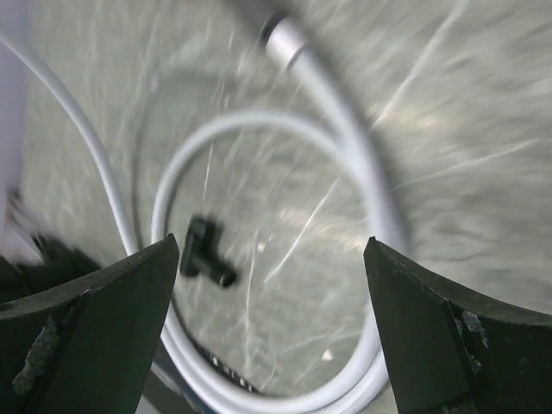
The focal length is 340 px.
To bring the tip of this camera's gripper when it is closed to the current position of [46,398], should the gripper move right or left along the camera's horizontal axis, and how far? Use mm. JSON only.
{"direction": "left", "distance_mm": 45}

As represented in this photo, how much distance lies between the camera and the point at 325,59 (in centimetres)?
26.2

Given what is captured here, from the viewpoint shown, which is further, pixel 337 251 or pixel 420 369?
pixel 337 251

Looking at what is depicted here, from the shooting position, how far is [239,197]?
321 millimetres

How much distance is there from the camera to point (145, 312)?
0.377 feet

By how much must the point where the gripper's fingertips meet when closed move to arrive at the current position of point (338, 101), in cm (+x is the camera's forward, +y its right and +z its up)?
(8.8, 4.5, 9.1)

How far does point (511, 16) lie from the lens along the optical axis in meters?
0.19

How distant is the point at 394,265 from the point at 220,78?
0.909ft

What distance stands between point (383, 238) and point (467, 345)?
0.510 feet

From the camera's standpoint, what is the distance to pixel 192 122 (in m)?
0.35

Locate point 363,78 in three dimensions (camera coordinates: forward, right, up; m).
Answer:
(0.246, 0.059, 0.092)

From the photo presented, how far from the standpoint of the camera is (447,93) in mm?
215

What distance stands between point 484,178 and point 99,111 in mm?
468

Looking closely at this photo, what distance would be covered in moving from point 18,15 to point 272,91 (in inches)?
23.85

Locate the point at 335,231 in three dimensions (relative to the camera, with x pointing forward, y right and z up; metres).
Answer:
(0.265, 0.042, -0.020)

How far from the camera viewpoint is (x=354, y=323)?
260 millimetres

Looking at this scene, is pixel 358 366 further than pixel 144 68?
No

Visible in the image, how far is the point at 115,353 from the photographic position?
3.75 inches

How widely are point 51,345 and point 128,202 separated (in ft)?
1.28

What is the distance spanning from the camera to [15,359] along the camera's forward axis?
0.06 metres

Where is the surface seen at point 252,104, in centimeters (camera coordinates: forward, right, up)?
(30.6, -2.7, 9.1)

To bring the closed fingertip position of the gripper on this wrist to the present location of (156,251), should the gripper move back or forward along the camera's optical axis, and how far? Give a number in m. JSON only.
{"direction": "back", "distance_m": 0.023}

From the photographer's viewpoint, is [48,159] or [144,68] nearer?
[144,68]

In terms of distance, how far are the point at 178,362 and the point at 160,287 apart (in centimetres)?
28.3

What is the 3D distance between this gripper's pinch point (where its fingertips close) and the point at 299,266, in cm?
14.2

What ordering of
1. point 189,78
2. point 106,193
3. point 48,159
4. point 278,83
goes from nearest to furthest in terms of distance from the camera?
1. point 278,83
2. point 189,78
3. point 106,193
4. point 48,159

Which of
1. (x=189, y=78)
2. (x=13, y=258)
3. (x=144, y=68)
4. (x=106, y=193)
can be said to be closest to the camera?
(x=189, y=78)
